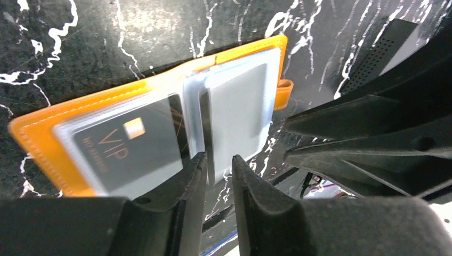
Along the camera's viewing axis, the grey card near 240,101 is 15 centimeters out.
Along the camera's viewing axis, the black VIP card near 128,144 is 12 centimeters out.
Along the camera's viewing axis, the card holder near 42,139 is 10 centimeters out.
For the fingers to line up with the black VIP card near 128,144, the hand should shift 5 centimeters to the left.
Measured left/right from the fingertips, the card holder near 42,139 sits 8 centimeters to the left.
